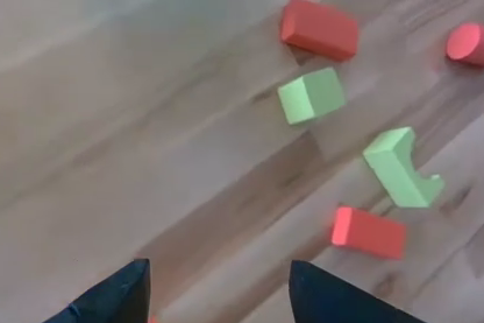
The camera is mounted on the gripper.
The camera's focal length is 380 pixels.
Prompt: Tearing strips off a print of this image starting at its bottom, which of the red block at pixel (369, 233) or the light green cube at pixel (312, 97) is torn away first?
Response: the red block

Prompt: After a horizontal flip of this photo, the red block at pixel (369, 233) would be on which side of the gripper: right or left?
Response: left

